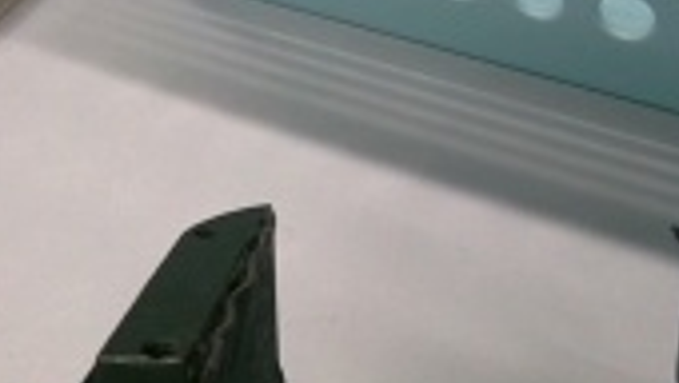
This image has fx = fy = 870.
When pixel (37, 201) and pixel (77, 365) are compared by camera distance, the farther is pixel (37, 201).
The depth at pixel (493, 377) is 0.13m.
Of pixel (645, 81) and pixel (237, 285), the one with the larger depth is pixel (645, 81).
The depth of pixel (417, 33) is 0.16m.
